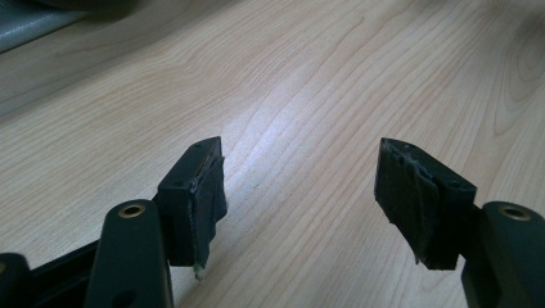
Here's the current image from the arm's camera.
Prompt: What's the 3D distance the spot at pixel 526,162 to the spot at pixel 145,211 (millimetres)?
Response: 234

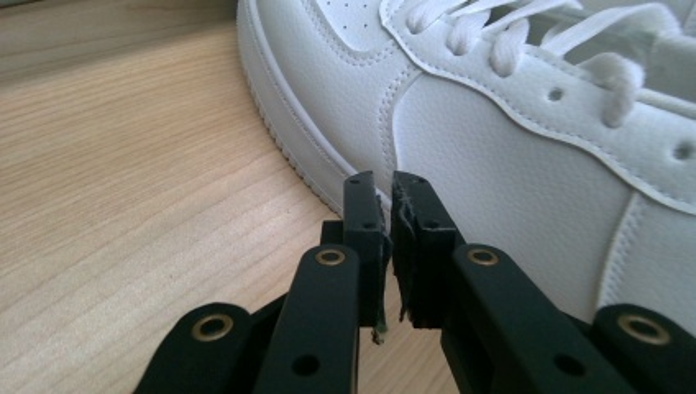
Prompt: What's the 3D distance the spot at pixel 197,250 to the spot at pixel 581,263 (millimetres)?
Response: 127

